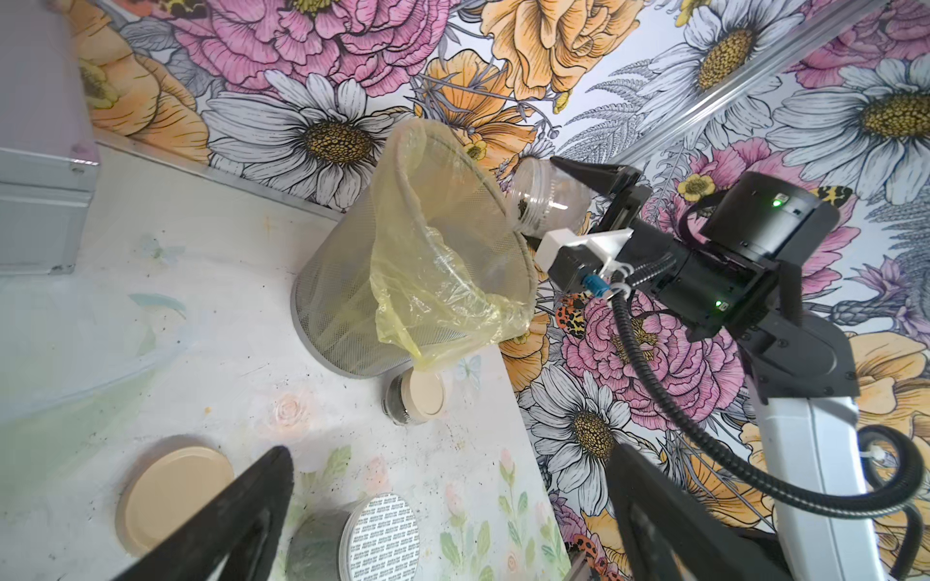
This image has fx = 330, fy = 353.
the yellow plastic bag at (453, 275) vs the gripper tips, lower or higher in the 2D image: higher
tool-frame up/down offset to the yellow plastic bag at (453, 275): down by 0.041 m
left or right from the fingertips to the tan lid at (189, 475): left
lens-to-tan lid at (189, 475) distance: 0.302 m
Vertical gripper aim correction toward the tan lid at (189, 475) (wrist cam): down
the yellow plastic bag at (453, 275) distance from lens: 0.296 m
